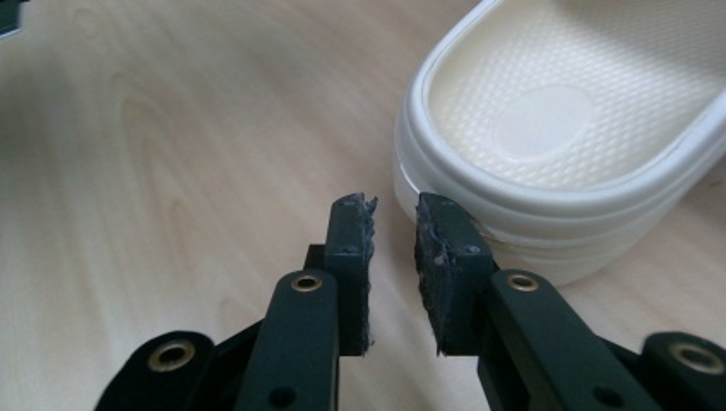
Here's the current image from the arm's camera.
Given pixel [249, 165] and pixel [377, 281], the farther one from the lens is pixel [249, 165].
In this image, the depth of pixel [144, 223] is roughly 17 cm.
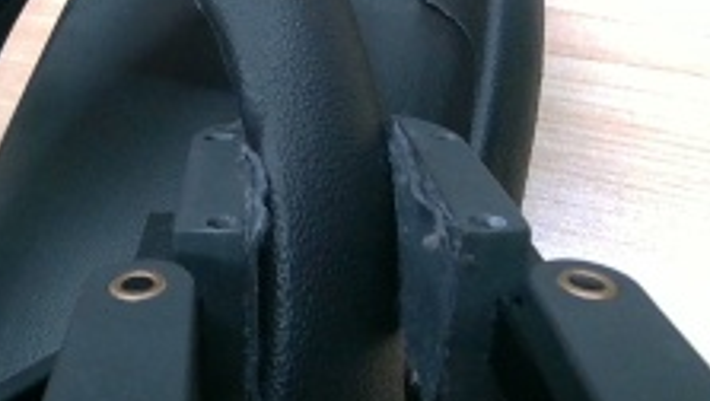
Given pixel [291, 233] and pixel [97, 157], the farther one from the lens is pixel [97, 157].
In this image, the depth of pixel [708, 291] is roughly 15 cm.
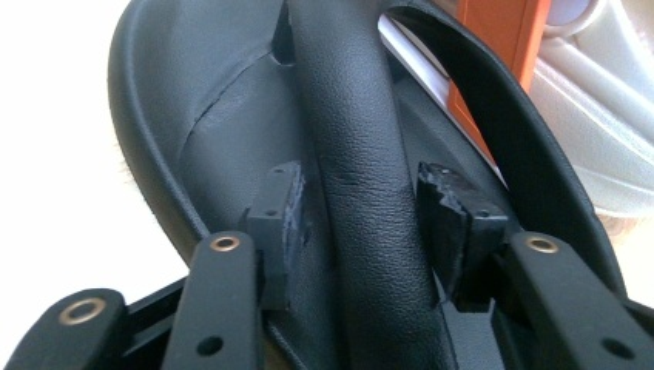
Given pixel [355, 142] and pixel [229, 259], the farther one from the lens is pixel [355, 142].
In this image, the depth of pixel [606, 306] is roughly 5 cm.
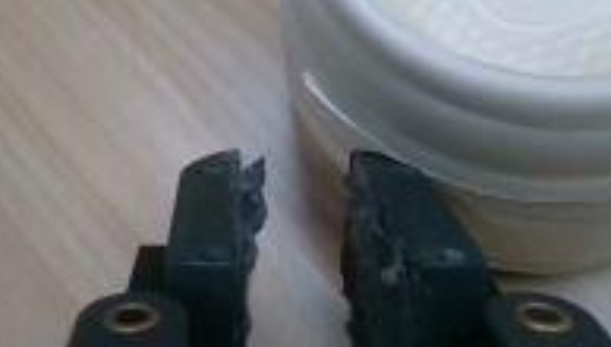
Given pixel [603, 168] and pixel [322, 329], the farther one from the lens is pixel [322, 329].
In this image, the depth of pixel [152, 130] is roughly 14 cm.
